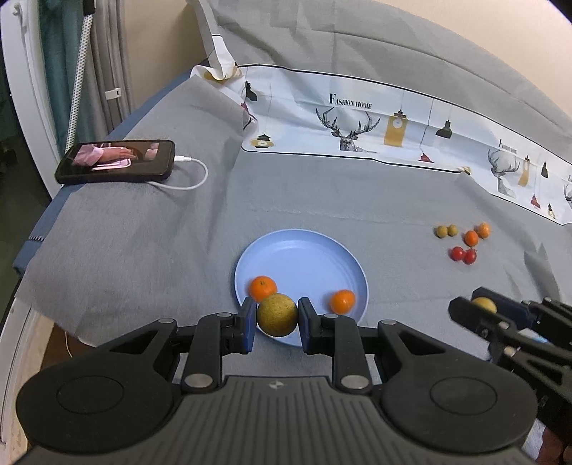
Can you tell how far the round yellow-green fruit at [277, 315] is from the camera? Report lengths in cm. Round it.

About 12 centimeters.

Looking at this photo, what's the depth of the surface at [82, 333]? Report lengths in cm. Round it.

About 18 centimeters.

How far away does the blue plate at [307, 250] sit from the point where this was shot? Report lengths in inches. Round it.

About 17 inches.

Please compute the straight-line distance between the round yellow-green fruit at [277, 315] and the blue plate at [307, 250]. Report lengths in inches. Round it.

About 13 inches.

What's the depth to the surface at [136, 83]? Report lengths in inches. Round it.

About 32 inches.

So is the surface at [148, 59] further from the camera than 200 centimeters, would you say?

No.

